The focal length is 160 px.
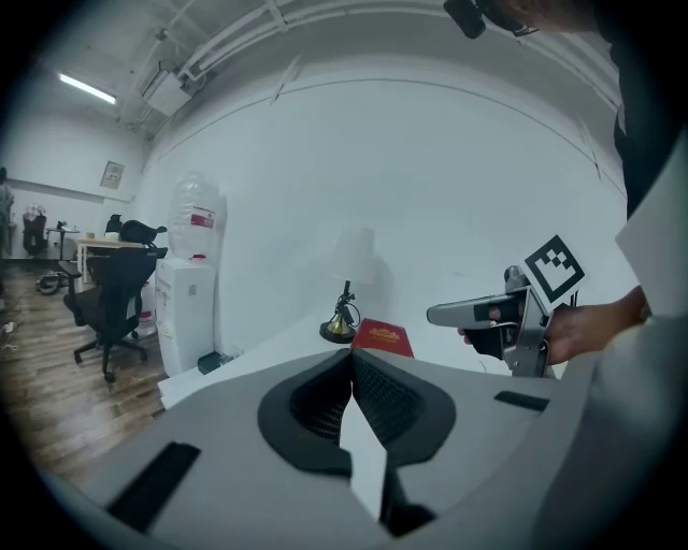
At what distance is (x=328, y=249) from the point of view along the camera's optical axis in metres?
0.69

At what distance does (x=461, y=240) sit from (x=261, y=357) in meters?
0.78

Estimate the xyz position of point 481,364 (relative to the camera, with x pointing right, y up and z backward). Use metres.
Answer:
(0.589, -0.403, -0.528)

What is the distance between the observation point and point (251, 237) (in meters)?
0.80

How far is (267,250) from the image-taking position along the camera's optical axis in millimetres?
768

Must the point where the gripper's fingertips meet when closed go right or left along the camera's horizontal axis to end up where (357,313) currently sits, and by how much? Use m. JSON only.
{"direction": "right", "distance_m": 0.041}

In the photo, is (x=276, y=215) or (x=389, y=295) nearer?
(x=389, y=295)

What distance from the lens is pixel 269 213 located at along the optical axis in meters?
0.77

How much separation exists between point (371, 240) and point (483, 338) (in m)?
0.41

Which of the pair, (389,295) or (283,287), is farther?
(283,287)

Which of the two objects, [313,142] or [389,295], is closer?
[389,295]

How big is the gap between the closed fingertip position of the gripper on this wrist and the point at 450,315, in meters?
0.14

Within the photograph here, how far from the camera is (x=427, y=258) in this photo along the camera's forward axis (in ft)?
1.97

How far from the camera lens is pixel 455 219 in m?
0.57

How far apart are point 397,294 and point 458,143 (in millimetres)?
778

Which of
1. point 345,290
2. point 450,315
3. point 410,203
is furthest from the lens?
point 410,203

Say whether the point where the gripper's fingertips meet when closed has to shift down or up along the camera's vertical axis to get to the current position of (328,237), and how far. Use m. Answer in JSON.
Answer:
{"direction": "up", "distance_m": 0.204}

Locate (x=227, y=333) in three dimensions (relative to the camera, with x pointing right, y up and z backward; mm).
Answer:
(-731, -379, -840)

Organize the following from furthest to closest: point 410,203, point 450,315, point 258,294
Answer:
1. point 258,294
2. point 410,203
3. point 450,315

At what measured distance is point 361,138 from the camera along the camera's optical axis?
2.155 feet

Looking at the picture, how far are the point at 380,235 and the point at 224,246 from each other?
0.90 metres

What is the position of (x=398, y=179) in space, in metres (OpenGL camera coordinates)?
(0.226, 0.398, -0.623)

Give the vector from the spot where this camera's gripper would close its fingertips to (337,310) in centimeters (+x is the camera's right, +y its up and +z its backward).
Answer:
(-3.7, -7.8, -43.1)

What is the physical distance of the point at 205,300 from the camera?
0.79 meters

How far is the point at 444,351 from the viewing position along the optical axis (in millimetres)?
575

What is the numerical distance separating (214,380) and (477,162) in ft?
3.80

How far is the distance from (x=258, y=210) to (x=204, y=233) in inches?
14.62
